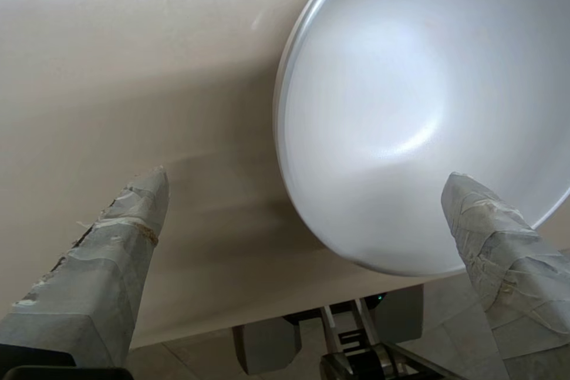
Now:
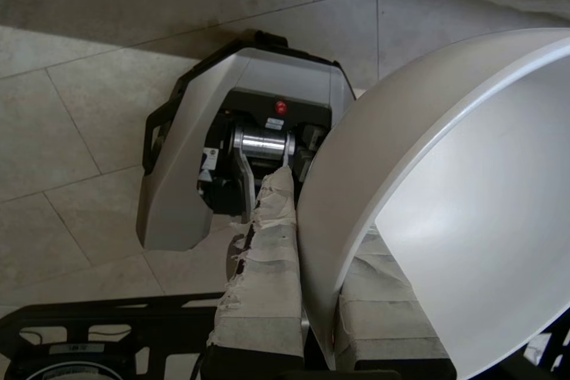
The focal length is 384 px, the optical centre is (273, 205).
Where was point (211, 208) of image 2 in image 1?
[297, 321]
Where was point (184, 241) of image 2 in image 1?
[282, 358]
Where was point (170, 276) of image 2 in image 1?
out of view
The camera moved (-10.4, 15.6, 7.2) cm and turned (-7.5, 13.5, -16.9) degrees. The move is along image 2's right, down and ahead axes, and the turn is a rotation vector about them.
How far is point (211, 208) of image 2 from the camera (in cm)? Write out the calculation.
Match in image 1: (297, 321)
Lens distortion: small
Corrected for the turn = (297, 321) rotated by (7.5, -13.5, 16.9) degrees = (180, 259)
Parallax in y = 259 - 208 = 51 px
Pixels from centre = 259 - 205 = 54 px
Depth = (focal length × move down - pixels from centre × move ahead) / parallax = (384 × 15.6 - 54 × 7.2) / 51 = (5990.4 - 388.8) / 51 = 5601.6 / 51 = 109.8 cm
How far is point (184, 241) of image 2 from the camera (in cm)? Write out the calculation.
Match in image 1: (282, 358)
Lens distortion: small
Corrected for the turn = (282, 358) rotated by (7.5, -13.5, 16.9) degrees = (155, 290)
Parallax in y = 290 - 241 = 49 px
Pixels from centre = 290 - 205 = 85 px
Depth = (focal length × move down - pixels from centre × move ahead) / parallax = (384 × 15.6 - 85 × 7.2) / 49 = (5990.4 - 612) / 49 = 5378.4 / 49 = 109.8 cm
